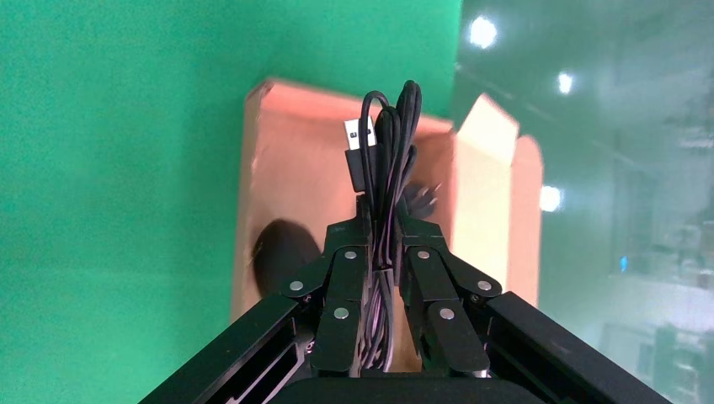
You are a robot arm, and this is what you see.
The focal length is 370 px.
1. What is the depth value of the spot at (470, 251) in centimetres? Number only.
37.2
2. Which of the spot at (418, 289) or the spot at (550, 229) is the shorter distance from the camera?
spot at (418, 289)
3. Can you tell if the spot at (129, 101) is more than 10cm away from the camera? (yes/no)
Yes
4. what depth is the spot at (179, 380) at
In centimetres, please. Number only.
7.1
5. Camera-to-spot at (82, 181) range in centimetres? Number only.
21.2
